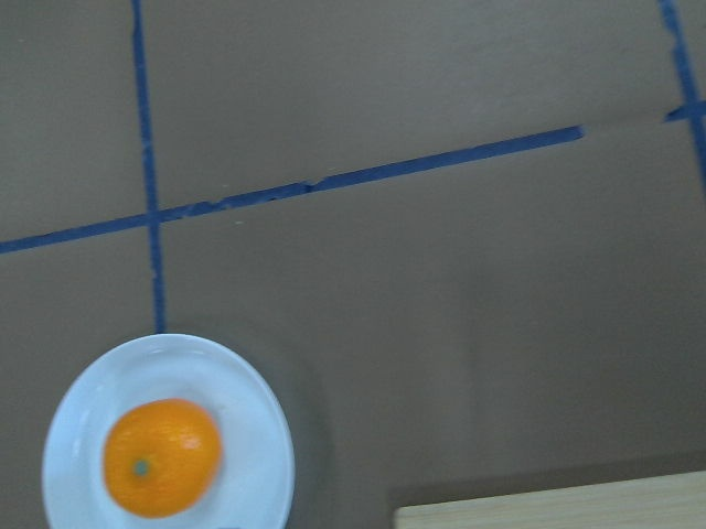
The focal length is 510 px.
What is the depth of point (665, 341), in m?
0.33
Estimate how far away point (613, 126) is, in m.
0.35
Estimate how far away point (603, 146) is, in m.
0.35
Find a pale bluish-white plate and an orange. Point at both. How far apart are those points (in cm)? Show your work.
Pale bluish-white plate: pixel (160, 366), depth ~ 38.3 cm
Orange: pixel (162, 449), depth ~ 34.5 cm
Gap across the image ~ 5.1 cm
Depth gap = 38.3 - 34.5 = 3.8 cm
Distance = sqrt(gap across the image**2 + depth gap**2) = sqrt(5.1**2 + 3.8**2) = 6.4 cm
